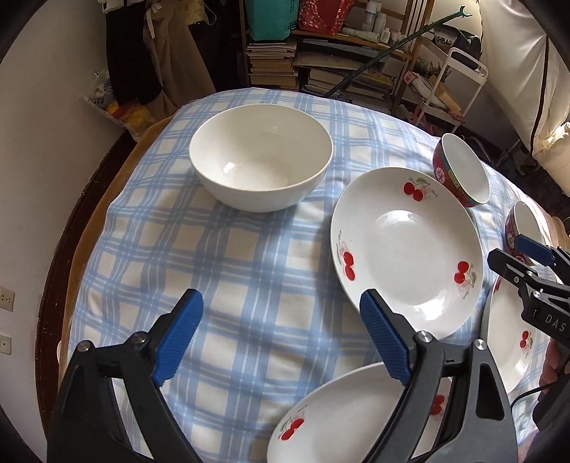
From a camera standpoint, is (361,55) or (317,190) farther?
(361,55)

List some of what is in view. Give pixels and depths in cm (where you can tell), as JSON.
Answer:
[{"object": "white bowl", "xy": [260, 157], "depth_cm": 24.4}, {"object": "round table", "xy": [136, 255], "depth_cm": 20.5}, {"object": "white wall", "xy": [36, 142]}]

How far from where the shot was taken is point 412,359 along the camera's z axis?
56mm

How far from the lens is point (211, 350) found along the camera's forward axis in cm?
16.3

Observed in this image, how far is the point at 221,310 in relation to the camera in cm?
17.7

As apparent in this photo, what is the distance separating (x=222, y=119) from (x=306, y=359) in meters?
0.250

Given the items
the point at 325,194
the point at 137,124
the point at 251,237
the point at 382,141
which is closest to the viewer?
the point at 251,237

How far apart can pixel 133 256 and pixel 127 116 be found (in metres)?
0.812

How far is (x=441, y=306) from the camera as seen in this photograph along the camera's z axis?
17.6 cm

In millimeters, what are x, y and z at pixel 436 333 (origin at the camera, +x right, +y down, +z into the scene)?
(139, 91, 146)

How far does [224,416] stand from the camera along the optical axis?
0.139 m

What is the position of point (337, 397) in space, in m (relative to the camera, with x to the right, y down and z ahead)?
(0.048, 0.142, 0.145)

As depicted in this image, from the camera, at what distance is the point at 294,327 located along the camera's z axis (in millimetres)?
169

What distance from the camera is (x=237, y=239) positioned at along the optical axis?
0.202m

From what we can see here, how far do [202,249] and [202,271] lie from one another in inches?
0.87

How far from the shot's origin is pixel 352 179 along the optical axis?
238 millimetres

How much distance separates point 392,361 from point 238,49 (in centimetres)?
101.2
